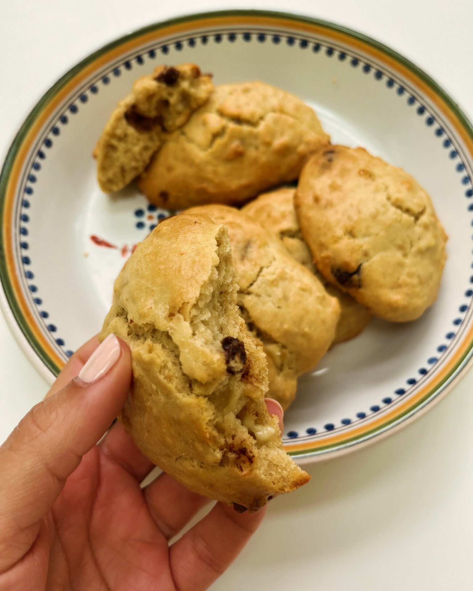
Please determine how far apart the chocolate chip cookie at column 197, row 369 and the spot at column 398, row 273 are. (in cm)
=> 10.1 centimeters.
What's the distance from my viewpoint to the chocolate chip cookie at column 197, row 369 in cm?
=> 17.7 centimeters.
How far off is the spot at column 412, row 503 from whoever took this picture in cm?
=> 25.5 centimeters.
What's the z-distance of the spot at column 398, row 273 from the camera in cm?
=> 24.8 centimeters.
